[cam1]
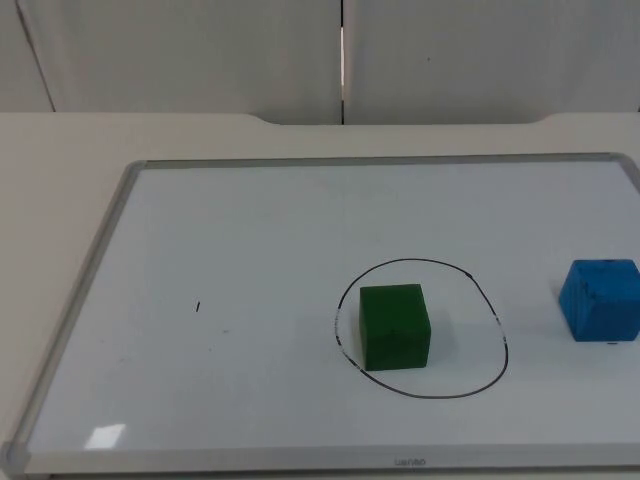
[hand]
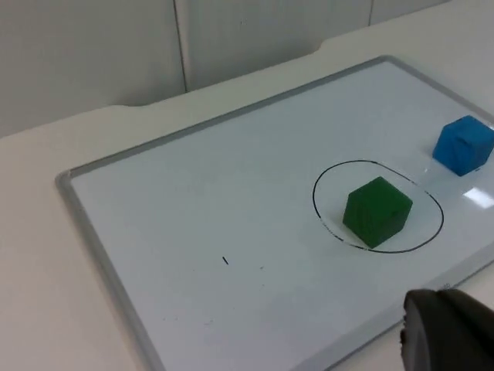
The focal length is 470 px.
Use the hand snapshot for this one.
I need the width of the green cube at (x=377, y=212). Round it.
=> 3 inches
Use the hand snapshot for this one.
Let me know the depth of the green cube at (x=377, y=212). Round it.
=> 20 inches
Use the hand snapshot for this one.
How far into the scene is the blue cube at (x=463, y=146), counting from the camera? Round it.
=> 23 inches
